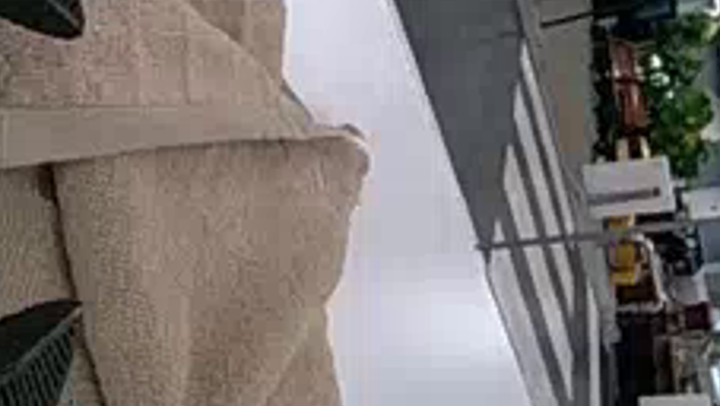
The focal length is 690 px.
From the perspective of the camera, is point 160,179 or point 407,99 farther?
point 407,99

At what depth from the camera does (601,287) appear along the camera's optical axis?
8.20 metres

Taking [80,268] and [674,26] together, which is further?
[674,26]

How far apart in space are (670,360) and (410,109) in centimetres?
948.9

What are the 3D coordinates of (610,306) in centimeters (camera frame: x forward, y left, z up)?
(850.4, -303.3, -124.3)

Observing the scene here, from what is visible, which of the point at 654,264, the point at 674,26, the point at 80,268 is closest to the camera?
the point at 80,268

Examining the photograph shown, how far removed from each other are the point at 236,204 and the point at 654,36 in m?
12.75

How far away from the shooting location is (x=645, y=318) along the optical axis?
362.10 inches

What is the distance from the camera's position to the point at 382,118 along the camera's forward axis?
0.55 meters

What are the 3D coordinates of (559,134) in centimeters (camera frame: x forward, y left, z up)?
(730.0, -210.2, 72.7)

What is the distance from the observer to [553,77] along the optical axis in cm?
747.9

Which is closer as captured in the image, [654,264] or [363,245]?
[363,245]

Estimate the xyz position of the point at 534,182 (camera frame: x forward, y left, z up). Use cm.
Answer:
(561.1, -140.5, 17.3)

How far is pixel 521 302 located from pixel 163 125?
14.937 feet

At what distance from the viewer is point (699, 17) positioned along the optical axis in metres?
11.54

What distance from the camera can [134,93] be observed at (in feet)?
0.90

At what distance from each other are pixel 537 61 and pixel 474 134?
9.932 ft

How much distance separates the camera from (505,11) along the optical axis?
5.90m

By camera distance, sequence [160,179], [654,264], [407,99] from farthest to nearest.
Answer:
1. [654,264]
2. [407,99]
3. [160,179]

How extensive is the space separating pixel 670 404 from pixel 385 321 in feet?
27.52

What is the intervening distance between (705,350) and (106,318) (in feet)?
33.74

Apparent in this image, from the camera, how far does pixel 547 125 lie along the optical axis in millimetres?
6719

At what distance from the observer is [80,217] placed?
255mm
